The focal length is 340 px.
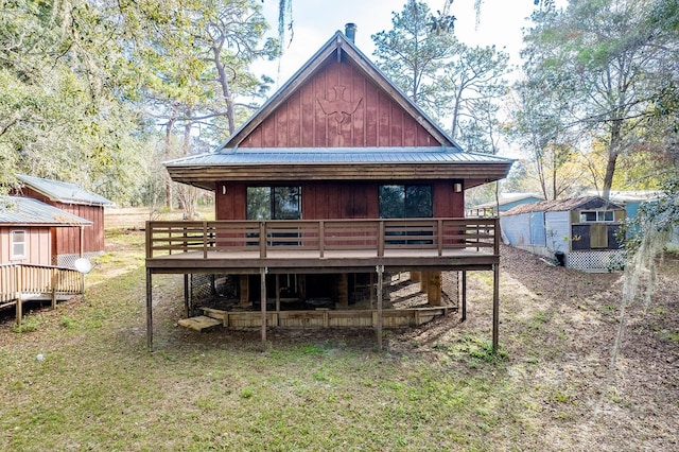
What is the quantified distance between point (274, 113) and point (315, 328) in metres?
6.62

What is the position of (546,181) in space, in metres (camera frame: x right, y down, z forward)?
(20.22, -4.29, 33.25)

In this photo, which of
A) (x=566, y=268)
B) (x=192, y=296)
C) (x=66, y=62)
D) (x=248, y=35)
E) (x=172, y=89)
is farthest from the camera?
(x=248, y=35)

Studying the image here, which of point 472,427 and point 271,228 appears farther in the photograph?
point 271,228

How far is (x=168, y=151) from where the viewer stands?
24625 mm

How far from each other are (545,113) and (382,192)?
1204cm

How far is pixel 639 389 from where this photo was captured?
6.80 meters

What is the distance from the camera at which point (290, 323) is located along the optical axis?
9.58 m

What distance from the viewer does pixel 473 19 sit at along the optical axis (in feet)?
12.5

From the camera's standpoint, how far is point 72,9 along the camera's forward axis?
484 cm

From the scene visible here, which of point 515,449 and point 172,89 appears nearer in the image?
point 515,449

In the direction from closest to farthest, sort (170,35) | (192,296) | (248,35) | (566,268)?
(170,35) < (192,296) < (566,268) < (248,35)

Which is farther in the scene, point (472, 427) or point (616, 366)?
point (616, 366)

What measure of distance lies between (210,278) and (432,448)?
30.2ft

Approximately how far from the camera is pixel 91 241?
745 inches

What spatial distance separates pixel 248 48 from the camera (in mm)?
20172

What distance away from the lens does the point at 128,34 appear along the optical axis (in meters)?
5.02

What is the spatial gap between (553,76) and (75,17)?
1652 cm

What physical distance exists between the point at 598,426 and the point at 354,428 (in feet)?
13.5

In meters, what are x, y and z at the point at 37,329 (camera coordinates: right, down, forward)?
(-8.73, 2.99, 9.87)

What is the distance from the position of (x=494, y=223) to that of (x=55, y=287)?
13955 mm

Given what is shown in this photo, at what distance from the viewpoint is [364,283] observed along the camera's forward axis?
12055mm

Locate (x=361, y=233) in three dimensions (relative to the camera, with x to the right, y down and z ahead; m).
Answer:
(0.63, 0.23, 9.87)
